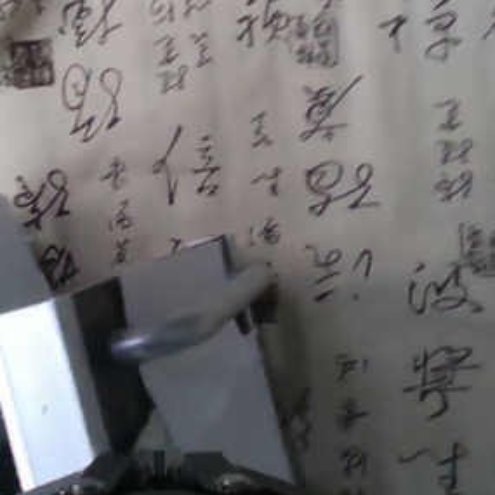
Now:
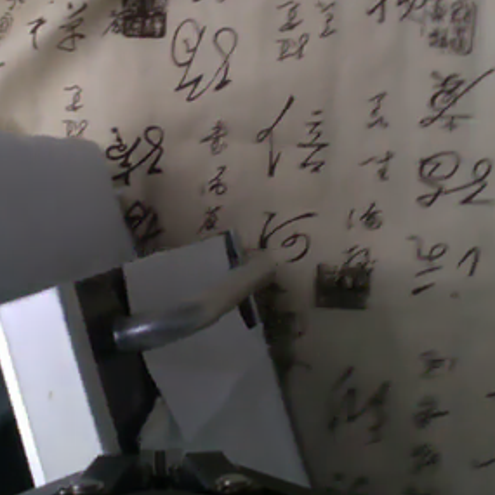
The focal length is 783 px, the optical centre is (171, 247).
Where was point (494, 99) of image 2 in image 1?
[365, 106]
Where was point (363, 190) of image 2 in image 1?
[258, 206]
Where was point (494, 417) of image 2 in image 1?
[411, 412]
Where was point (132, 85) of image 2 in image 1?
[30, 134]
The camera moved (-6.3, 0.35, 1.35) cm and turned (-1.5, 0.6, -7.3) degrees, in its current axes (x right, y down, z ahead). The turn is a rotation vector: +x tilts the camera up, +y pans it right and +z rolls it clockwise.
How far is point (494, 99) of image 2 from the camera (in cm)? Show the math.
Same point in image 1: (365, 106)
Lens distortion: small
With the camera's turn undone = (365, 106) rotated by (1.5, -0.6, 7.3) degrees = (375, 111)
Parallax in x = 375 - 494 = -119 px
Pixels from centre = 375 - 171 = 204 px
Depth = (focal length * move right - pixels from centre * move ahead) / parallax = (783 * (-6.3) - 204 * 1.35) / (-119) = (-4932.9 - 275.4) / (-119) = -5208.3 / (-119) = 43.8 cm
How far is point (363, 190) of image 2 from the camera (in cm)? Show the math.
Same point in image 1: (258, 206)
Lens distortion: small
With the camera's turn undone = (258, 206) rotated by (1.5, -0.6, 7.3) degrees = (256, 196)
Parallax in x = 256 - 363 = -107 px
Pixels from centre = 256 - 171 = 85 px
Depth = (focal length * move right - pixels from centre * move ahead) / parallax = (783 * (-6.3) - 85 * 1.35) / (-107) = (-4932.9 - 114.75) / (-107) = -5047.65 / (-107) = 47.2 cm
